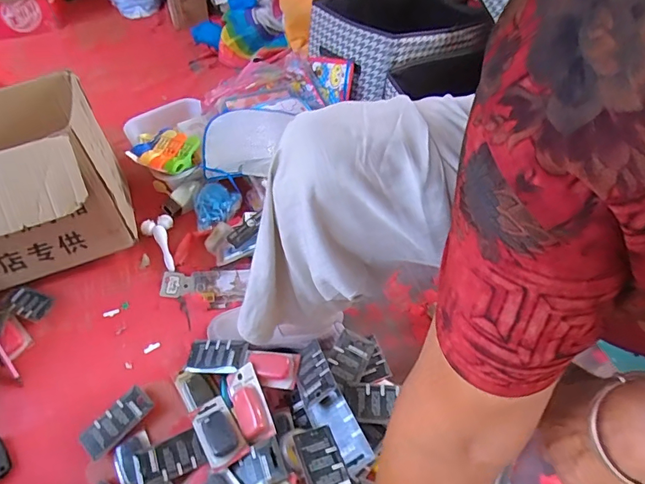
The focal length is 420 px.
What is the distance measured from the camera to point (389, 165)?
1.208ft

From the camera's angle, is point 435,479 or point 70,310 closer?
point 435,479

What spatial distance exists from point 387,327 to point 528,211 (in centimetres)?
60.8

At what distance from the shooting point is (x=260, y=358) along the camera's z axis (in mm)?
653

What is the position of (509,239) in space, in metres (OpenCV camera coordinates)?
(0.078, -0.001, 0.189)

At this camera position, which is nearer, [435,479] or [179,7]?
[435,479]

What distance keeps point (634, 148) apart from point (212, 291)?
0.722 meters

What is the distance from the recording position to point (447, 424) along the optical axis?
26.8 cm

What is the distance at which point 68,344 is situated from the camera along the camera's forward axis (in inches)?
28.50

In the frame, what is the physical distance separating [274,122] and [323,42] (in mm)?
271

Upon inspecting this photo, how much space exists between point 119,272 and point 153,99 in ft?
2.156

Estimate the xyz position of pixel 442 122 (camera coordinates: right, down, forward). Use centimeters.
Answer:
(10.4, -10.6, 38.9)

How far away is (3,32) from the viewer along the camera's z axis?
138.4cm

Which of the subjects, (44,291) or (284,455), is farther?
(44,291)

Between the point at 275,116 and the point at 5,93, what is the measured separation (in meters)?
0.555

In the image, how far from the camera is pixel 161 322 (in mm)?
766

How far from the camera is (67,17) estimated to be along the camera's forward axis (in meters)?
1.498

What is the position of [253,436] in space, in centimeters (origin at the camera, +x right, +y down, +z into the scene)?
(-9.9, 27.6, 59.8)

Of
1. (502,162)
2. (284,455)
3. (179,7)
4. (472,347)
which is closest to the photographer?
(502,162)

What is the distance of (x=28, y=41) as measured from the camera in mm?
1391

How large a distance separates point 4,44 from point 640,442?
73.99 inches

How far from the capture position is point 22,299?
0.756 metres

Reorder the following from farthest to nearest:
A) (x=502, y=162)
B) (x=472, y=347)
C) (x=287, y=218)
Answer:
(x=287, y=218), (x=472, y=347), (x=502, y=162)
